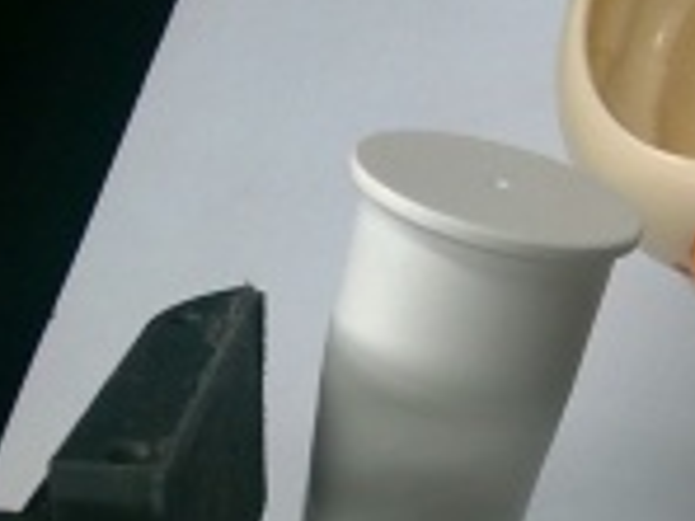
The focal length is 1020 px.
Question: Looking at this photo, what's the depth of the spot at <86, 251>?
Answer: In this image, the depth of the spot at <86, 251> is roughly 19.9 inches.

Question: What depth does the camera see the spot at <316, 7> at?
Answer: Relative to the camera, the spot at <316, 7> sits at a depth of 17.6 inches.

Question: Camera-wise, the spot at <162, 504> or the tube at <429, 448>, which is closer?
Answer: Weighing the spot at <162, 504> against the tube at <429, 448> for camera distance, the nearer is the spot at <162, 504>.

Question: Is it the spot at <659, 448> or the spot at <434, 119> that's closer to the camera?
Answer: In the depth comparison of the spot at <659, 448> and the spot at <434, 119>, the closer one is the spot at <659, 448>.

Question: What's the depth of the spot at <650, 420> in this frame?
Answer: The depth of the spot at <650, 420> is 9.9 inches.

